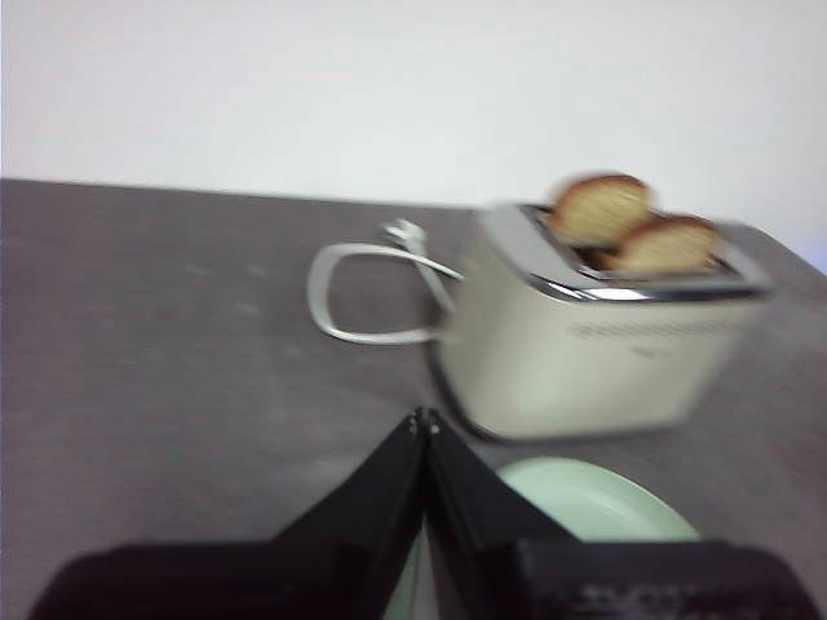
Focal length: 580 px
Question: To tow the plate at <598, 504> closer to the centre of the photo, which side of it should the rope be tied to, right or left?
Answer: left

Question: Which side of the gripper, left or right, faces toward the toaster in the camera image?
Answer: right

